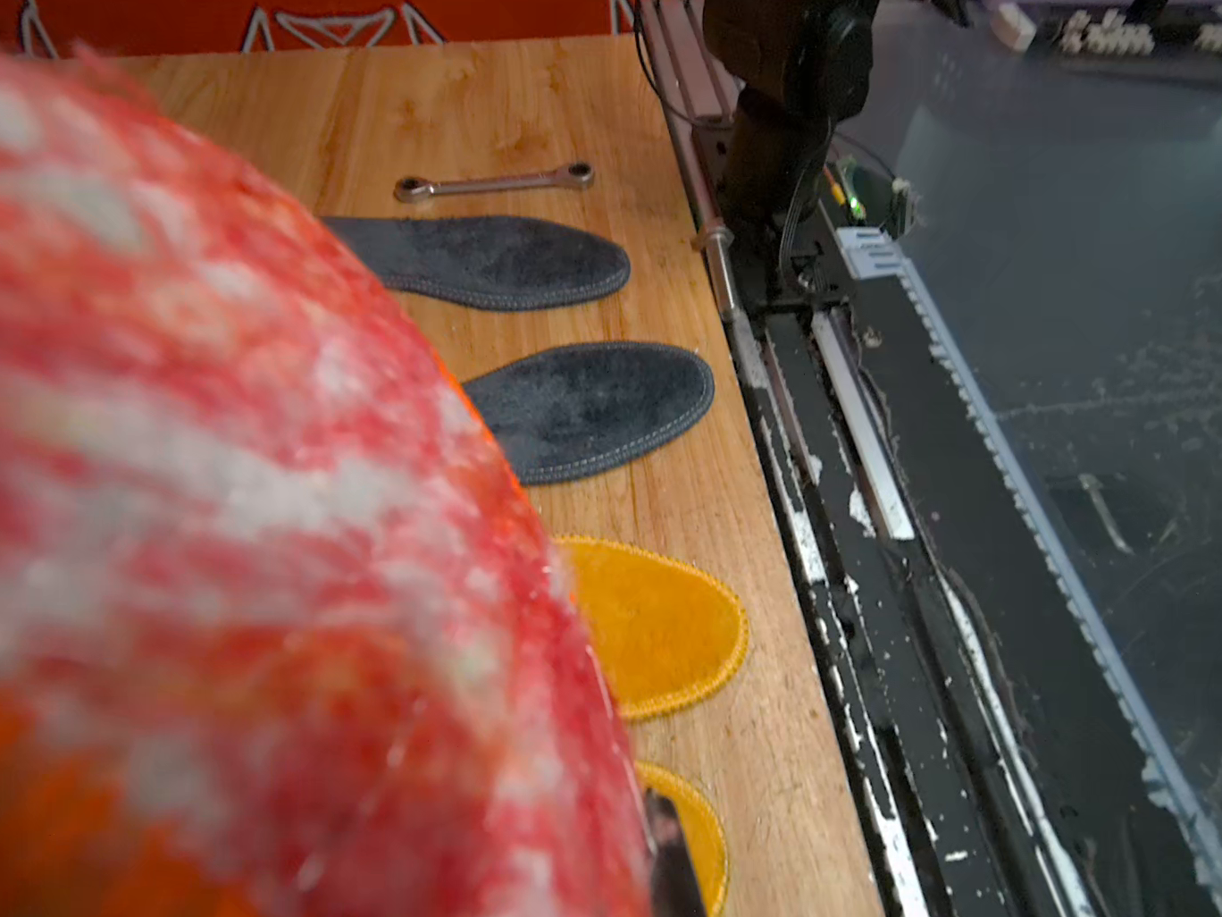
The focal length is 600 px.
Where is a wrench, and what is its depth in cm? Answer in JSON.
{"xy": [576, 176], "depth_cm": 42.7}
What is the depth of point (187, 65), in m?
0.514
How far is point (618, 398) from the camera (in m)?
0.326
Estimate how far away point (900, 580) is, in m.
0.285
